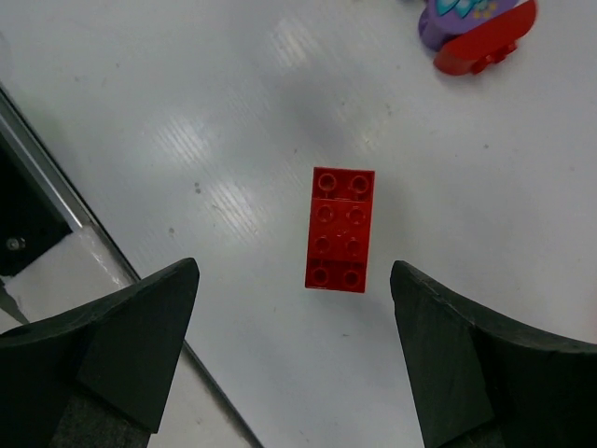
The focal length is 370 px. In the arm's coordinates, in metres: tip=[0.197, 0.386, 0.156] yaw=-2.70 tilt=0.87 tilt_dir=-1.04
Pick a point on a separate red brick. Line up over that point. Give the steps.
Separate red brick: pixel (340, 229)
Where the gripper would land: (304, 257)
Error right in the picture ≈ 0.019 m
Error up in the picture ≈ 0.014 m
Picture right, in the arm's axes = (cos(yaw), sin(yaw)) = (cos(-2.70), sin(-2.70)) = (-0.904, -0.427)
Picture up, in the arm's axes = (-sin(yaw), cos(yaw)) = (0.427, -0.904)
Move = error right × picture right + error up × picture up = 0.019 × (-0.904, -0.427) + 0.014 × (0.427, -0.904) = (-0.011, -0.021) m
Target = tip + move = (0.197, 0.386) + (-0.011, -0.021) = (0.186, 0.365) m
Distance to move = √((-0.011)² + (-0.021)²) = 0.024 m
Lined up before the move (within 0.02 m)? 0.024 ≥ 0.02, so no
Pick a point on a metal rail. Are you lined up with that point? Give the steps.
Metal rail: pixel (44, 166)
Where the gripper would land: (304, 257)
Error right in the picture ≈ -0.225 m
Error up in the picture ≈ 0.063 m
Picture right, in the arm's axes = (cos(yaw), sin(yaw)) = (cos(-2.70), sin(-2.70)) = (-0.904, -0.427)
Picture up, in the arm's axes = (-sin(yaw), cos(yaw)) = (0.427, -0.904)
Move = error right × picture right + error up × picture up = -0.225 × (-0.904, -0.427) + 0.063 × (0.427, -0.904) = (0.230, 0.039) m
Target = tip + move = (0.197, 0.386) + (0.230, 0.039) = (0.427, 0.425) m
Distance to move = √(0.230² + 0.039²) = 0.233 m
Lined up (within 0.02 m)? 0.233 ≥ 0.02, so no
